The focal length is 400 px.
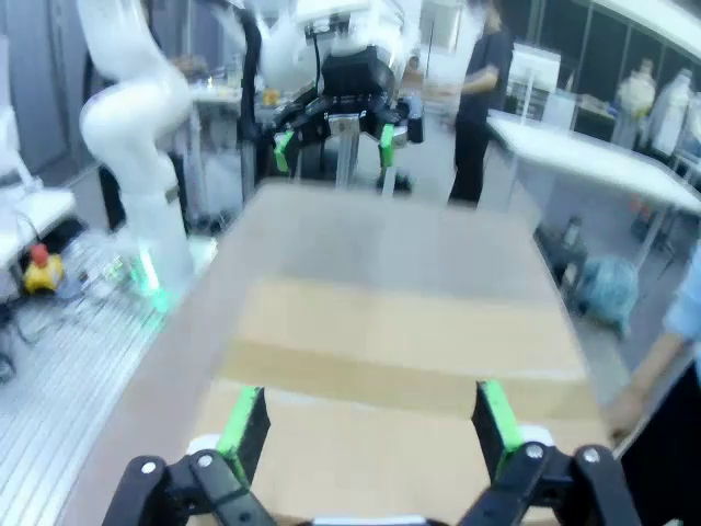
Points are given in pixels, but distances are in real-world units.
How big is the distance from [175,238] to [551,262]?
1707mm

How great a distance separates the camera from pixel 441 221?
78.6 cm

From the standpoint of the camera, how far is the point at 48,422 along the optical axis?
0.458m

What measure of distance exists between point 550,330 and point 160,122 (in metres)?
0.662

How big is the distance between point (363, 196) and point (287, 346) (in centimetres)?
55.9

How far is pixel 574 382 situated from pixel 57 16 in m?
4.216

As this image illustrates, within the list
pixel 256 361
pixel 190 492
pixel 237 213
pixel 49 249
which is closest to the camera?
pixel 190 492

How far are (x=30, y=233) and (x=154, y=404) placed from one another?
0.620 m

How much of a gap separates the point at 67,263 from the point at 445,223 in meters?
0.866

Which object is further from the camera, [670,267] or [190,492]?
[670,267]

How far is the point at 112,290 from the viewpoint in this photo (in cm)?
70.7

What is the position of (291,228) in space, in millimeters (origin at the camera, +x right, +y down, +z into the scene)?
(-109, -81, 712)

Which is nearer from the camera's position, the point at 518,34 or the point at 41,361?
the point at 41,361

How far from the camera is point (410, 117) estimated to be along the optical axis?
0.357 metres

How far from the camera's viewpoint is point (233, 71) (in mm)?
2158

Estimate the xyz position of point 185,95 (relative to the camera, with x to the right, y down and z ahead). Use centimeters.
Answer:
(-30.9, -32.9, 64.0)

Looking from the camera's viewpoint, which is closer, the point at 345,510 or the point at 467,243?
the point at 345,510

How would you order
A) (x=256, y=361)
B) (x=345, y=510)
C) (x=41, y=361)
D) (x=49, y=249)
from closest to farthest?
(x=345, y=510) < (x=256, y=361) < (x=41, y=361) < (x=49, y=249)

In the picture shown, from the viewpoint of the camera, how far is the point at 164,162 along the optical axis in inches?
25.12

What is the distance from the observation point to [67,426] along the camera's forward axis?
46.2cm

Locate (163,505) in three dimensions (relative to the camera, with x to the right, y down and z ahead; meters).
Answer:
(-0.049, 0.061, 0.083)

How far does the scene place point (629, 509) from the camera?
65mm

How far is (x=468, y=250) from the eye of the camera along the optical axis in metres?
0.706
